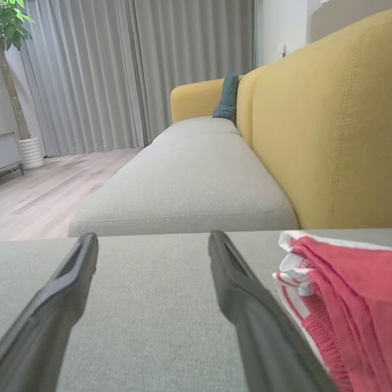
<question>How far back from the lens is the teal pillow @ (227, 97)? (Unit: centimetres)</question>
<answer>Approximately 232.6 cm</answer>
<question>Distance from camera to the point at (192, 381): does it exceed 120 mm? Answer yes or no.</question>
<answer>Yes</answer>
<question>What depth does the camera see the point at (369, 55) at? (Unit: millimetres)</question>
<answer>Approximately 475 mm</answer>
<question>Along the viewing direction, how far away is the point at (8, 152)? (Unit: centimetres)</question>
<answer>Approximately 267.9 cm</answer>
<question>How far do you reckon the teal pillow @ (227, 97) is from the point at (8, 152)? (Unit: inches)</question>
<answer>Approximately 89.5 in</answer>
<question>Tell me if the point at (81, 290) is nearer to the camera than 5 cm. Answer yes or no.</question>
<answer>No</answer>
